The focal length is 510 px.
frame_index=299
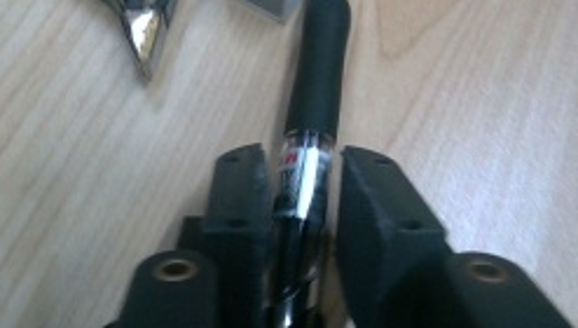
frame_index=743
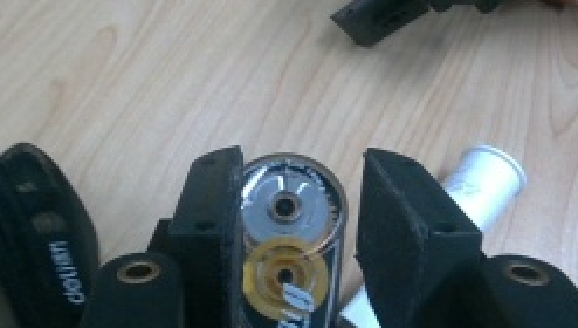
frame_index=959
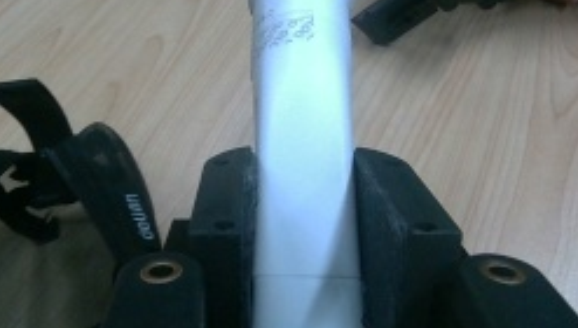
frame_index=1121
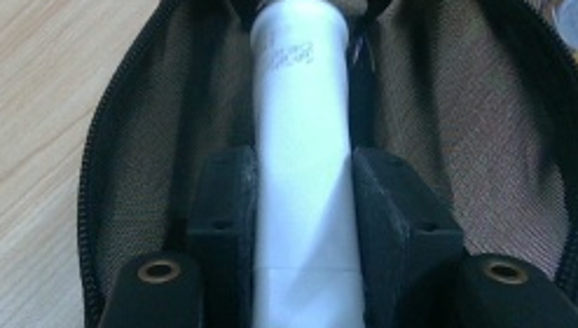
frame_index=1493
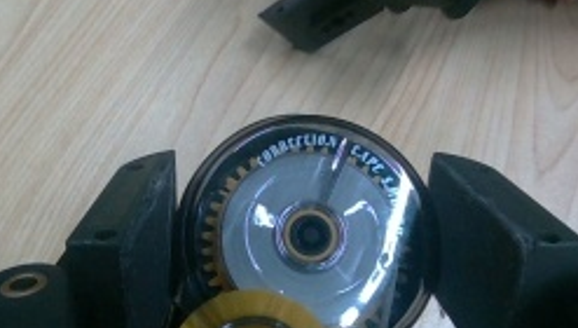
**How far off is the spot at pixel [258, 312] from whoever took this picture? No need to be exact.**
roughly 8 centimetres

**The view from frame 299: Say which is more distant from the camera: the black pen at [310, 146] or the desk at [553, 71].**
the desk

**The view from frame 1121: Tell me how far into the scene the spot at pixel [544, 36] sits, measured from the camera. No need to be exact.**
roughly 9 centimetres

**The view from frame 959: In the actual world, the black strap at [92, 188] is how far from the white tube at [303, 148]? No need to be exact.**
roughly 9 centimetres

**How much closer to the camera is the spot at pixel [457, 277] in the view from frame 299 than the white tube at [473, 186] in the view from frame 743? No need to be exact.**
12 centimetres

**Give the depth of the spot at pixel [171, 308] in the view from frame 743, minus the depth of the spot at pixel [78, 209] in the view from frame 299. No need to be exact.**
-4 centimetres

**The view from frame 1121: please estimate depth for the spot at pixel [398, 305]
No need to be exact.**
roughly 8 centimetres

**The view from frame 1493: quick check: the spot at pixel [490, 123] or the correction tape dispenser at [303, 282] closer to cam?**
the correction tape dispenser at [303, 282]

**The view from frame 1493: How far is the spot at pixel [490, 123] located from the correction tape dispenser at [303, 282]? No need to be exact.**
roughly 13 centimetres

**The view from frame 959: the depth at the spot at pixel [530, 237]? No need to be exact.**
roughly 23 centimetres

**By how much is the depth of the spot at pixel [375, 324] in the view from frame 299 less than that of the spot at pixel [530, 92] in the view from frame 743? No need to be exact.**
17 centimetres

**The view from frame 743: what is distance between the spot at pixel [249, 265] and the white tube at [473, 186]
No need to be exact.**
roughly 9 centimetres

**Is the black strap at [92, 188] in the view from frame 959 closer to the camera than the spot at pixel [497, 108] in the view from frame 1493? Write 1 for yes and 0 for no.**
1

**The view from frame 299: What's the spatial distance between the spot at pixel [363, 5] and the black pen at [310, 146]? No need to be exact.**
roughly 6 centimetres

